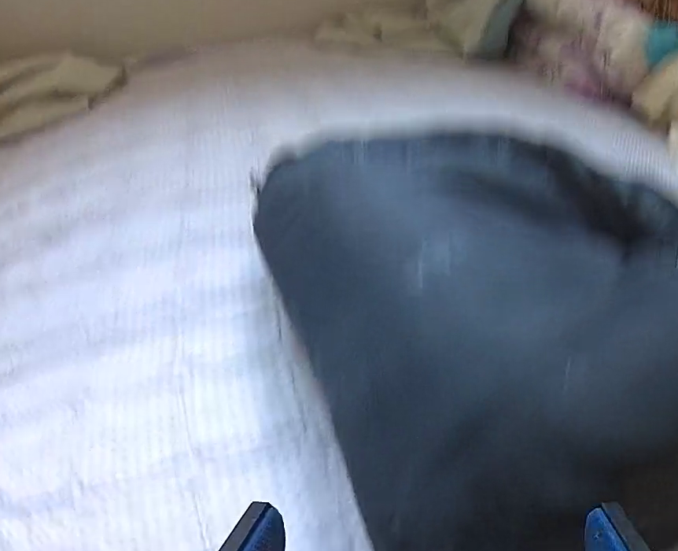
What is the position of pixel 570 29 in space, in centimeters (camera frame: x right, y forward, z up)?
(36.1, 69.2, 44.7)

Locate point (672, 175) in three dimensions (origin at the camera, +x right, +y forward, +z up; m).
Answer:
(0.411, 0.509, 0.153)

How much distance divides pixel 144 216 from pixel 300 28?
0.653m

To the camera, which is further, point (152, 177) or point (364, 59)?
point (364, 59)

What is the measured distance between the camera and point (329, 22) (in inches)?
35.10

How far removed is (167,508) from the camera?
22.1 centimetres

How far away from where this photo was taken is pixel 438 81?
2.228 feet

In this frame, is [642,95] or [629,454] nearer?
[629,454]

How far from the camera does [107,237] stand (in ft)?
1.295

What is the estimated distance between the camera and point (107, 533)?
208 mm

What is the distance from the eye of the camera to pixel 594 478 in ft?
0.369

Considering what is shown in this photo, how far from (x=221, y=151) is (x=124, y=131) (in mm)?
173

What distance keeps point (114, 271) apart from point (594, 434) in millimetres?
353

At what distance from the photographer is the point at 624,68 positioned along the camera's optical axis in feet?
2.001

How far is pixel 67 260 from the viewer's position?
375 millimetres

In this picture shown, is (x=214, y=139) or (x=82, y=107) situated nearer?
(x=214, y=139)

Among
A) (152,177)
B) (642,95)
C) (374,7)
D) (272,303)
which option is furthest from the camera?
(374,7)

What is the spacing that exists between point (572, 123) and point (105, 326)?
1.982 ft

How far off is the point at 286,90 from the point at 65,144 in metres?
0.303

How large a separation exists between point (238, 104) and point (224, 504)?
512 mm

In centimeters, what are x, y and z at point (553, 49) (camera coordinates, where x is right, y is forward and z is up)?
(34.7, 73.7, 42.2)

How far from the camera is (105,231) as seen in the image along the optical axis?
40.1 centimetres

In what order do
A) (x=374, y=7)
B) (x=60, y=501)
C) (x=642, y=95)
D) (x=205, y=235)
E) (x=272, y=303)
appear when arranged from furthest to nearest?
(x=374, y=7) → (x=642, y=95) → (x=205, y=235) → (x=272, y=303) → (x=60, y=501)
